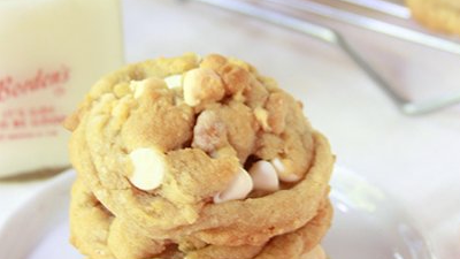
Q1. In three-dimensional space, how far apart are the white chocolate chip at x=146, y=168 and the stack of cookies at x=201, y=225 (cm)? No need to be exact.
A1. 2 centimeters

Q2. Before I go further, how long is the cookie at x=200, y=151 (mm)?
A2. 72 millimeters

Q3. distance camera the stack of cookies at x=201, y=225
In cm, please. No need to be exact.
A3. 42 centimeters

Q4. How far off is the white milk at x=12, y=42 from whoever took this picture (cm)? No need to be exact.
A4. 53 centimeters

